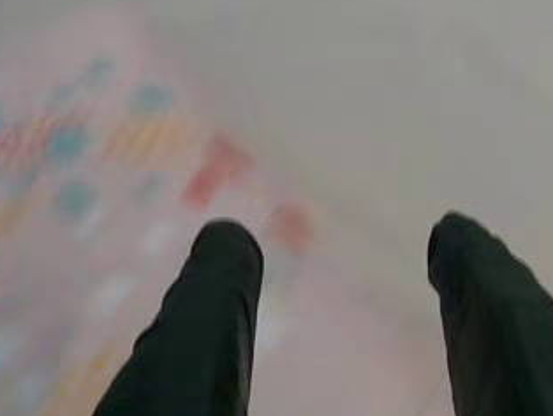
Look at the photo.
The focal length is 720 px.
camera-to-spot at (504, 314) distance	8 centimeters
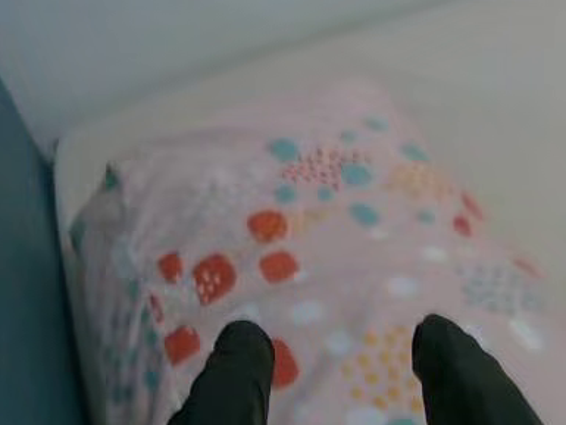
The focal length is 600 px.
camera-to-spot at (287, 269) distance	41 centimeters
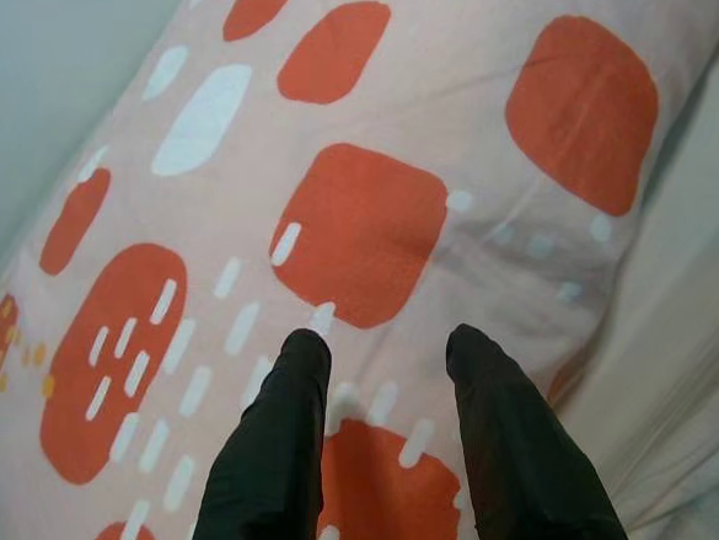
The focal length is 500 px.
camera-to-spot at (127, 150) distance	25 centimeters
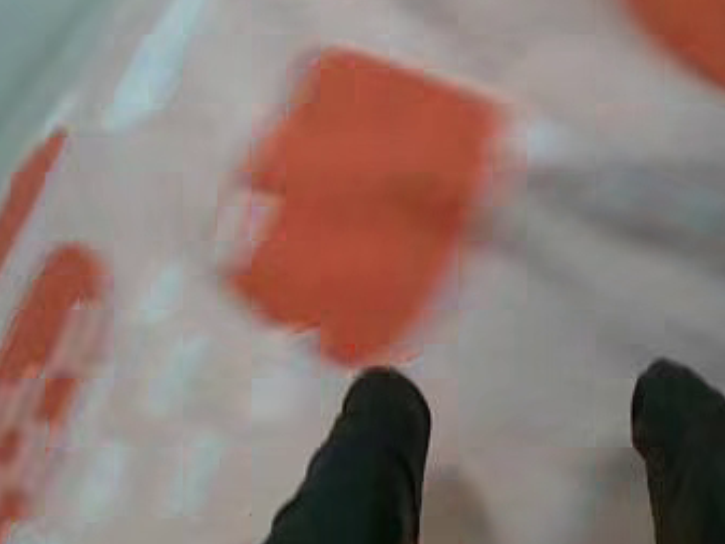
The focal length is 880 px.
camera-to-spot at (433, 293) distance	15 centimeters
